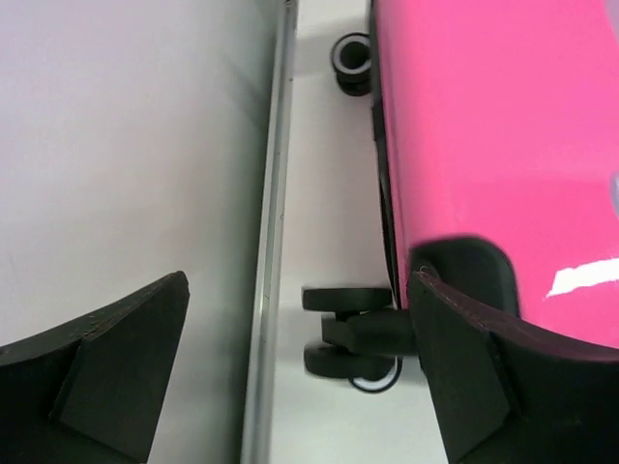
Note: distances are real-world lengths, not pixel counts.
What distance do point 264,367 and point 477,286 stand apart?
30.4 centimetres

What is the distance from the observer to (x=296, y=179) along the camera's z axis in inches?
17.76

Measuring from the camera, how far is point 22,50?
21.4cm

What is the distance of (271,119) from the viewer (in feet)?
1.684

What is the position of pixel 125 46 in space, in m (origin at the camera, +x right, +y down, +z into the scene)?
(-0.147, -0.145, 0.291)

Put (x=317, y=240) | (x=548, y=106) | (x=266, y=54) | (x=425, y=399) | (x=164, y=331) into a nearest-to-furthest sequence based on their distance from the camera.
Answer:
(x=164, y=331), (x=548, y=106), (x=425, y=399), (x=317, y=240), (x=266, y=54)

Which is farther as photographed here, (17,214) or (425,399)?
(425,399)

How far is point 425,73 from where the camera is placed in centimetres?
21.8

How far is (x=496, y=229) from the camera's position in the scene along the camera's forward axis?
189 millimetres

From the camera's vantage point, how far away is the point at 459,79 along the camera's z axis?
217 millimetres

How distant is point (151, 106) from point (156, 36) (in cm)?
6.4

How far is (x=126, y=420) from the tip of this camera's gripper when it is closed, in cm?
7.3

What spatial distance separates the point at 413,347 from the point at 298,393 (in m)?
0.237

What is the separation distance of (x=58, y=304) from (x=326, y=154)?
0.311m

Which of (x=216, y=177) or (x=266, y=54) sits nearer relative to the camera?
(x=216, y=177)

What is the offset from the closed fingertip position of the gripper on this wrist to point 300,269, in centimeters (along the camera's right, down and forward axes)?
(-0.8, 2.3, 27.0)

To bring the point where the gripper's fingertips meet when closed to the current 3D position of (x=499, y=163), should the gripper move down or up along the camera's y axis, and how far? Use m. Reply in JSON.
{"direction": "up", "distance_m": 0.055}

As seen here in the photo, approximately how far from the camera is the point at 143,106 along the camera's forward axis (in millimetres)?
313

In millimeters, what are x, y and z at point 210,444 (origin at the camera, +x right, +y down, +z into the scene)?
(-114, 235, 411)

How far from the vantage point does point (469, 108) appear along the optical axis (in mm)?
211

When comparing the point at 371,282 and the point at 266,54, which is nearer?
the point at 371,282

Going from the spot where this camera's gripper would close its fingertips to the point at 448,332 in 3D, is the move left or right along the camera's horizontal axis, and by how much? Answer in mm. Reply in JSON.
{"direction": "right", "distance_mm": 45}

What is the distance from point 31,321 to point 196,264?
17.9cm

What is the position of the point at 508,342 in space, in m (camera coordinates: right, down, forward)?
(0.039, 0.022, 0.075)

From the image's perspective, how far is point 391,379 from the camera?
0.366m

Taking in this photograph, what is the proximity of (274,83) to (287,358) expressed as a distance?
1.203 feet

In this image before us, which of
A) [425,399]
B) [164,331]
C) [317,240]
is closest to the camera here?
[164,331]
